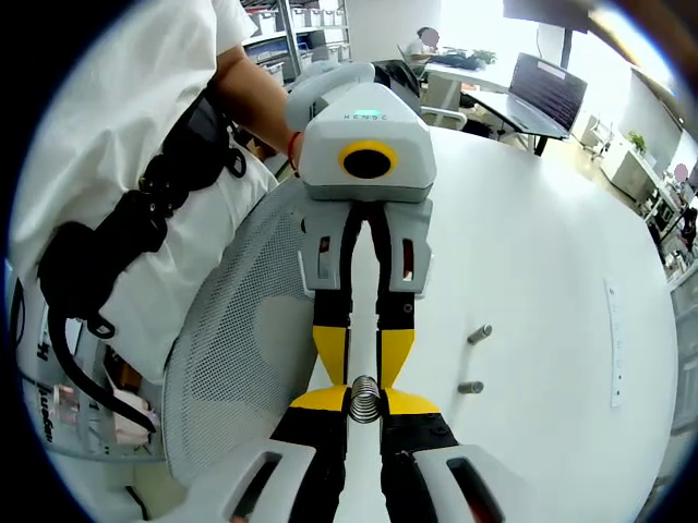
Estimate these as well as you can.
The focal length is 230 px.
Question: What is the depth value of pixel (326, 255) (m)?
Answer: Pixel (326, 255) sits about 0.139 m away.

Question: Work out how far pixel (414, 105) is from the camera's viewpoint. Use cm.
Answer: Its depth is about 98.7 cm.

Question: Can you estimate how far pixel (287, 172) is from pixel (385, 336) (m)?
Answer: About 1.872 m apart.

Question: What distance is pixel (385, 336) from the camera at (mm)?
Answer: Maybe 132 mm.

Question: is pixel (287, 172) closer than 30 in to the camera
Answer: no

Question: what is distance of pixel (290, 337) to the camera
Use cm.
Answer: Somewhere near 31.7 cm.

